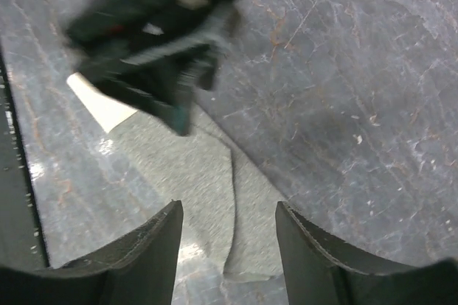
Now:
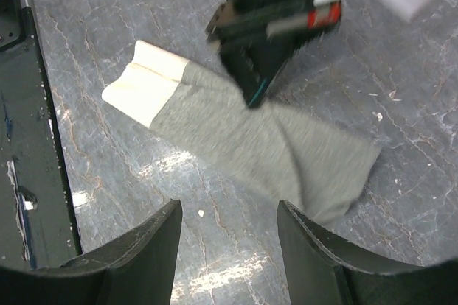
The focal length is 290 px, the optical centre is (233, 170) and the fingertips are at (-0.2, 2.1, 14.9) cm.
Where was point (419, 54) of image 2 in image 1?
[400, 81]
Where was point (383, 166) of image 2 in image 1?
[358, 188]
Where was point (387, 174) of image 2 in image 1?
[361, 195]
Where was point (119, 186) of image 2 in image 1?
[92, 191]
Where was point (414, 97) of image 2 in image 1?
[392, 124]
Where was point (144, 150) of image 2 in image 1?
[120, 156]
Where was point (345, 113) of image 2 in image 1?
[328, 133]
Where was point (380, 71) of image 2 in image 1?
[364, 94]
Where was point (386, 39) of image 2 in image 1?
[372, 62]
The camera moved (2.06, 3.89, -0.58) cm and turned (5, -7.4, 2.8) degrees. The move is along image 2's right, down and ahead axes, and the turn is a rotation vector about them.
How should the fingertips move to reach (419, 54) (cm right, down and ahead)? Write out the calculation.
Same point in image 1: (400, 81)
Lens distortion: small
Without the rotation = (400, 81) rotated by (-5, 7.4, -2.8) degrees = (445, 92)
Disparity in y = 92 - 54 = 38 px
Pixels from centre = 92 - 170 = -78 px
Depth = (focal length · move down - pixels from centre · move ahead) / disparity = (290 · 3.89 - (-78) · (-0.58)) / 38 = (1128.1 - 45.24) / 38 = 1082.86 / 38 = 28.5 cm
Right of the camera ≈ 18.6 cm
Down from the camera ≈ -11.5 cm
Offset = (right, down, depth) - fingertips = (18.6, -11.5, 28.5) - (-0.2, 2.1, 14.9) = (18.8, -13.6, 13.6) cm
Between the fingers? no
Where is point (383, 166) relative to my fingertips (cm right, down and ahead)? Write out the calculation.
Same point in image 1: (358, 188)
Lens distortion: small
Without the rotation = (358, 188) rotated by (-5, 7.4, -2.8) degrees = (408, 208)
Disparity in y = 208 - 166 = 42 px
Pixels from centre = 208 - 170 = 38 px
Depth = (focal length · move down - pixels from centre · move ahead) / disparity = (290 · 3.89 - 38 · (-0.58)) / 42 = (1128.1 - (-22.04)) / 42 = 1150.14 / 42 = 27.4 cm
Right of the camera = (x - centre x) · depth / focal length = (383 - 233) · 27.4 / 290 = 14.2 cm
Down from the camera = (y - centre y) · depth / focal length = (166 - 170) · 27.4 / 290 = -0.4 cm
Offset = (right, down, depth) - fingertips = (14.2, -0.4, 27.4) - (-0.2, 2.1, 14.9) = (14.4, -2.5, 12.5) cm
Between the fingers? no
